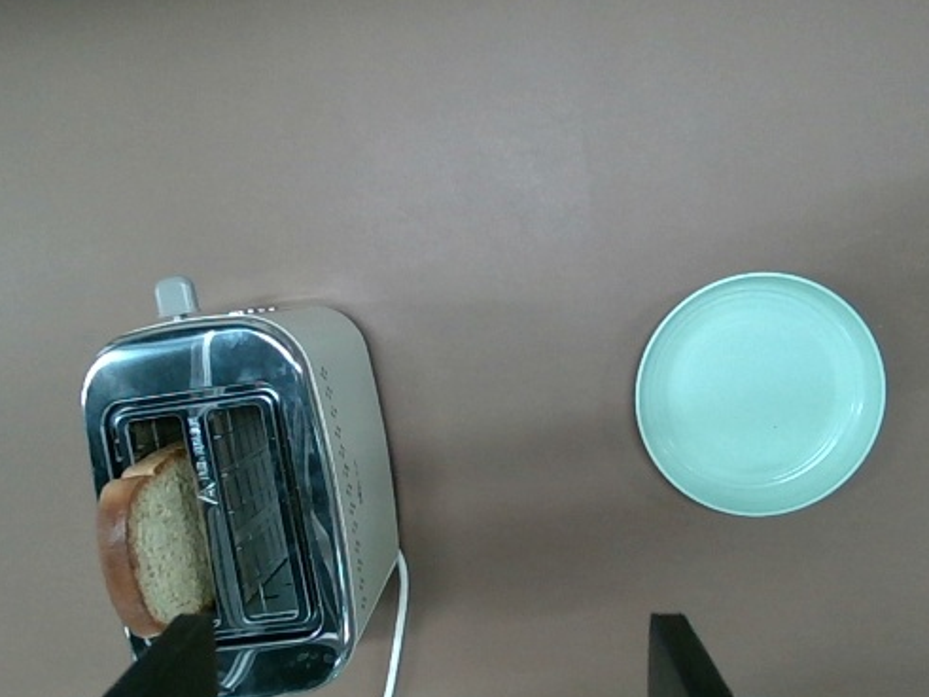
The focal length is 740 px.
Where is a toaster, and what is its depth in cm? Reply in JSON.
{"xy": [263, 391], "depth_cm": 44.7}
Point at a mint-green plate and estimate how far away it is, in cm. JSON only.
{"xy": [761, 379], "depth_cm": 60.2}
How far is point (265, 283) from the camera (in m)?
0.625
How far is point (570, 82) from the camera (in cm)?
59.1
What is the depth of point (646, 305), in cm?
60.7
